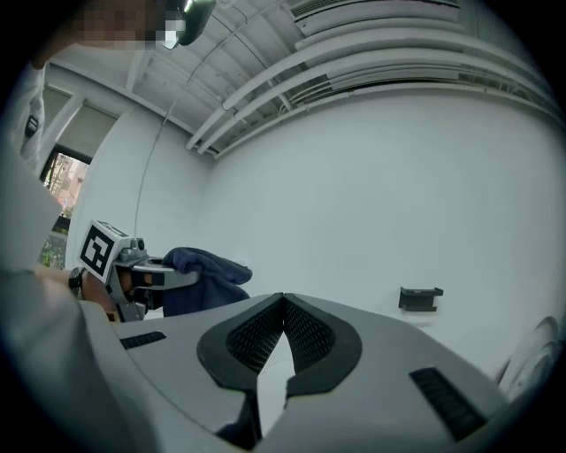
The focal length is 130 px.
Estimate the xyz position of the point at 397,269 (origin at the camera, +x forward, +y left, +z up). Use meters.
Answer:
(0.481, -0.494, -0.182)

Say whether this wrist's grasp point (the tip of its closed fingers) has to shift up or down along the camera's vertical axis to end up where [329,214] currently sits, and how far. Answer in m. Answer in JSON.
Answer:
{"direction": "up", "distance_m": 0.130}

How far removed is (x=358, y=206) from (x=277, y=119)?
1126 mm

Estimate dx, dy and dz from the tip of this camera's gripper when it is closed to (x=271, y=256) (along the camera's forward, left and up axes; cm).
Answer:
(74.1, 8.6, -12.6)

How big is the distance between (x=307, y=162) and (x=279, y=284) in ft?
2.749

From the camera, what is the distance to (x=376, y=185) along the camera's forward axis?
2.015ft

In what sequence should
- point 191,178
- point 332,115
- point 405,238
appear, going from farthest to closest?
point 191,178 > point 332,115 > point 405,238

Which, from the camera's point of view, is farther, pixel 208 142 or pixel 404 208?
pixel 208 142

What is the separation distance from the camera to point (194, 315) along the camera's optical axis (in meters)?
0.063

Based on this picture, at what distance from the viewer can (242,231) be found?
3.444 ft

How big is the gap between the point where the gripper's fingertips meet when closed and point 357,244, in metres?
0.612

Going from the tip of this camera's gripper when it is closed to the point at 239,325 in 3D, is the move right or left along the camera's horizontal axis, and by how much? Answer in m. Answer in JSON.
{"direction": "left", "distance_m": 0.019}

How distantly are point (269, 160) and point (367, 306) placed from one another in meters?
1.249

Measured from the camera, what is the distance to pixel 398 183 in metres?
0.552

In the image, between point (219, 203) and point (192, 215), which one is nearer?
point (219, 203)

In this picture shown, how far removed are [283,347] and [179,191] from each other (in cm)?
192.8

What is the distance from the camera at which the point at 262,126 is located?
1167 millimetres

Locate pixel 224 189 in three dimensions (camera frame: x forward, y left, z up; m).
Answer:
(1.387, 0.695, 0.433)

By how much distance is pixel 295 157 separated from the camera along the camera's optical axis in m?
0.956

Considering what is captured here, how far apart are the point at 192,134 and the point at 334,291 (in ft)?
7.352

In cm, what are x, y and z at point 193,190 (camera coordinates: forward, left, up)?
(155.0, 124.9, 50.7)

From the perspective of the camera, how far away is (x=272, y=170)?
3.437 ft

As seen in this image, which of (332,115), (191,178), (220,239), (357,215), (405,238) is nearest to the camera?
(405,238)

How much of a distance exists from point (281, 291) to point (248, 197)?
801mm

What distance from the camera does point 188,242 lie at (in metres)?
1.481

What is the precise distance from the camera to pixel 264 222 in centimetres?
95.0
